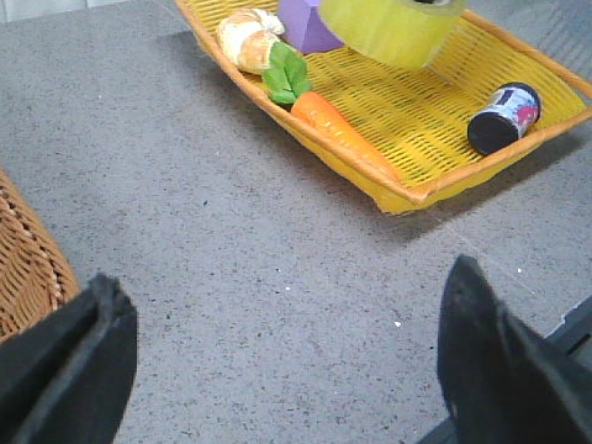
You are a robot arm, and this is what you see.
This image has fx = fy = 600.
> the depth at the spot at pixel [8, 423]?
Approximately 7.3 cm.
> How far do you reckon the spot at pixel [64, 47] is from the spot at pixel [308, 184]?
Approximately 33.7 cm.
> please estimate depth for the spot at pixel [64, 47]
Approximately 65.9 cm.
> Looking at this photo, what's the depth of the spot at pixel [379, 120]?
Approximately 59.7 cm.
